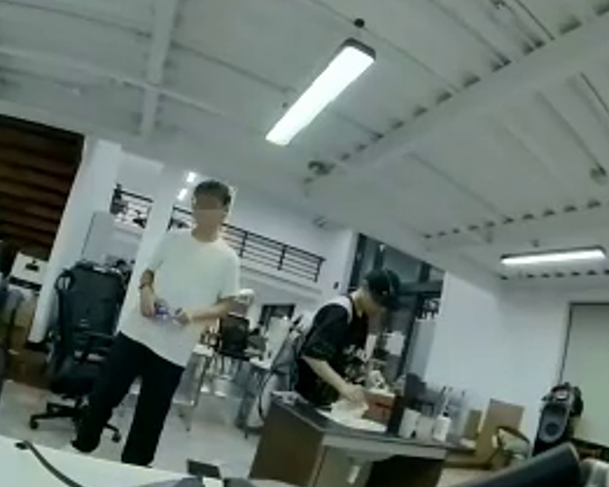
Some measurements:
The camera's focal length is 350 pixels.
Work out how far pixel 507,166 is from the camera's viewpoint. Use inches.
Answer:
122.7
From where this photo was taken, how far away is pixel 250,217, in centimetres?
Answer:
693.8
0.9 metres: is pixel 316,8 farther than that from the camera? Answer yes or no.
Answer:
Yes.
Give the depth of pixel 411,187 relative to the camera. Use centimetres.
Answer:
395.3
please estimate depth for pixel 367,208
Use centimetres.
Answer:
463.6
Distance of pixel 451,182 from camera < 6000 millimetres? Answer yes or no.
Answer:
Yes.
